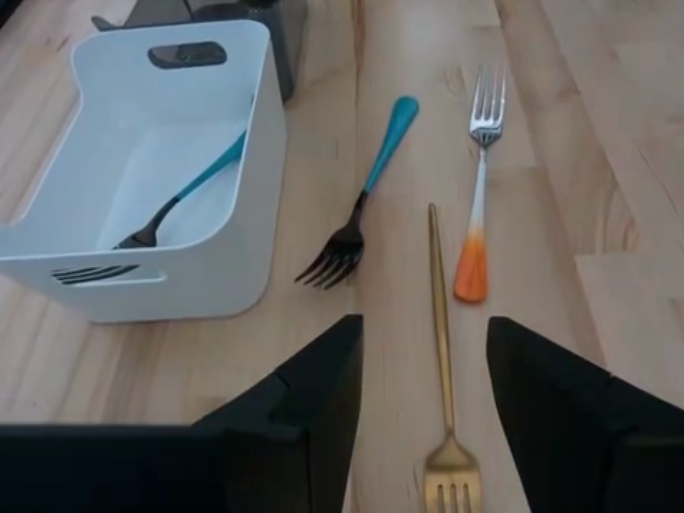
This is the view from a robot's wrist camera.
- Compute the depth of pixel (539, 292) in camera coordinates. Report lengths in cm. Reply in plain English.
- Measured from the camera, pixel (539, 292) is 26.9 cm away.
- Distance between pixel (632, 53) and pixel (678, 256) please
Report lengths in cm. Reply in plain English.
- The estimated distance from pixel (678, 256) to pixel (632, 53) is 21.9 cm.
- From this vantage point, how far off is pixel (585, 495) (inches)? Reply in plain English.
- From the lens, pixel (585, 495) is about 2.4 in away.
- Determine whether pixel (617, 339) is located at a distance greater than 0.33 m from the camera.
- nope
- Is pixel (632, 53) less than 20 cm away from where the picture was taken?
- nope
